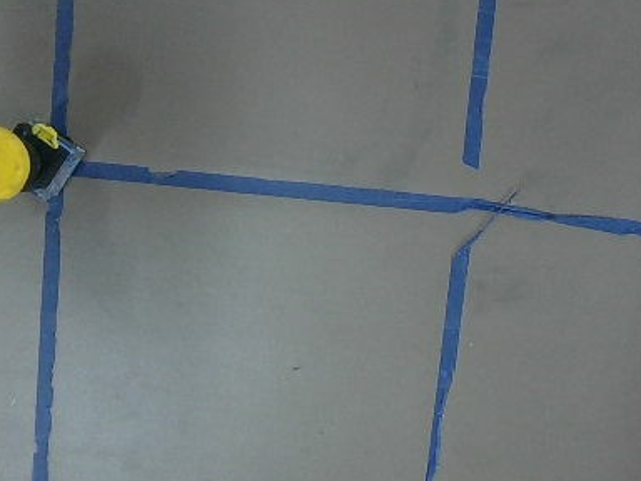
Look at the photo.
Input: Say the depth of the spot at pixel (287, 253). Report lengths in m.
Output: around 0.47 meters
Input: Camera distance of the spot at pixel (446, 30) in m?
Output: around 0.44 meters
Input: Give me the range from the camera to the spot at pixel (516, 371). Report lengths in m.
Output: around 0.46 meters
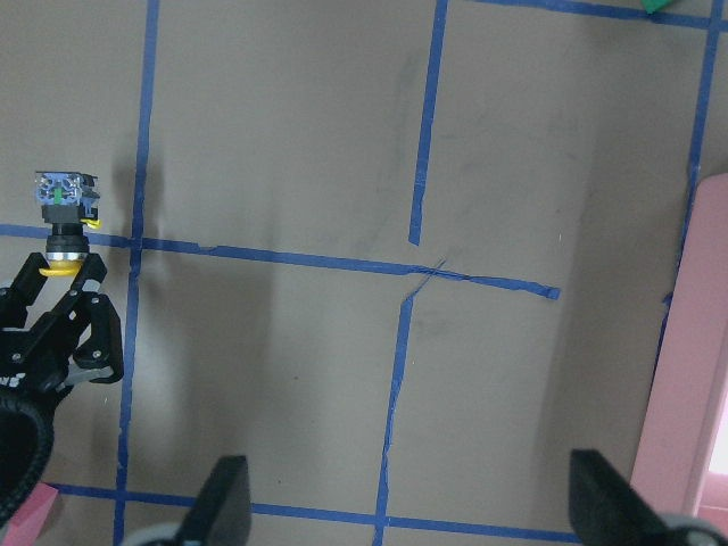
Input: Say the depth of the spot at pixel (397, 423). Report lengths in m.
Output: around 0.48 meters
Input: Camera distance of the spot at pixel (453, 116) in m?
Output: around 0.45 meters
Input: Give me the range from the camera to the spot at pixel (189, 321). Report lengths in m.
Output: around 0.47 meters
